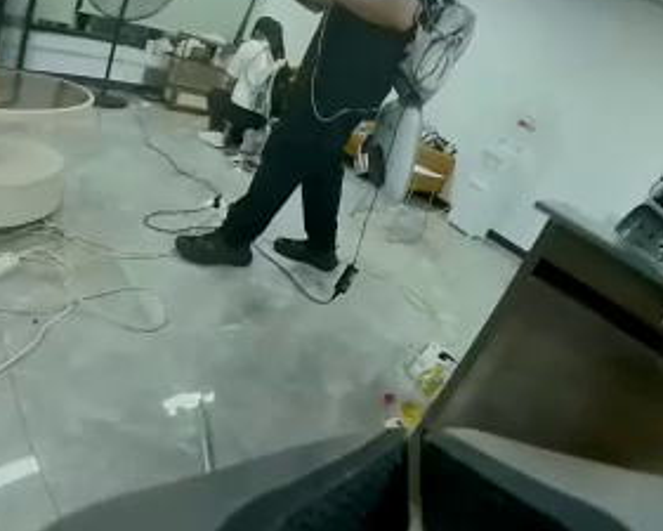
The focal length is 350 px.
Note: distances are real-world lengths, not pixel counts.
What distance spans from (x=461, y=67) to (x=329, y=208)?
274.9cm

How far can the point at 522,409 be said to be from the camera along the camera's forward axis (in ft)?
1.566

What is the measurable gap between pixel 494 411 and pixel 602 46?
348.5 cm

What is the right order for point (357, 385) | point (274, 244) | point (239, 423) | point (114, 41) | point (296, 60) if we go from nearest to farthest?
point (239, 423), point (357, 385), point (274, 244), point (114, 41), point (296, 60)

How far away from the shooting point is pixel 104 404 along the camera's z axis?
77.3 cm

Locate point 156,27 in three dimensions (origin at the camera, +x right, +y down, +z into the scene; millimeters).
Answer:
(-1869, -2348, 3144)

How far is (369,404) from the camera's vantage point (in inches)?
41.00

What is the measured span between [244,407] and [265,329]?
32.3 cm

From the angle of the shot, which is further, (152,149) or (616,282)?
(152,149)

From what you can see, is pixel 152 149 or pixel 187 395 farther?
pixel 152 149

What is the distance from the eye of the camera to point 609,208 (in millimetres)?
2479

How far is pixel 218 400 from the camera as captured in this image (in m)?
0.900

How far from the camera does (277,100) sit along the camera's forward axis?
2484mm

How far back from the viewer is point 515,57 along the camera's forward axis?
277.0 centimetres

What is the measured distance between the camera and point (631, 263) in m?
0.343

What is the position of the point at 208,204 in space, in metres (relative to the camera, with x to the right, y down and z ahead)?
(-0.620, -0.301, 1.786)

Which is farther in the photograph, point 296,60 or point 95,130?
point 296,60

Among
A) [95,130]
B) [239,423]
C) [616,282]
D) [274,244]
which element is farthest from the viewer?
[95,130]

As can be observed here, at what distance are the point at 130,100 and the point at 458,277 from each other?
318.5 centimetres

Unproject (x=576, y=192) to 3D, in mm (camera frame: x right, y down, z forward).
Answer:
(2164, -657, 2644)

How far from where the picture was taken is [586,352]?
15.93 inches

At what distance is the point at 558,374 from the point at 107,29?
13.572 feet

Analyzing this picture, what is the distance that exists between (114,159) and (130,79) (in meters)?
1.910
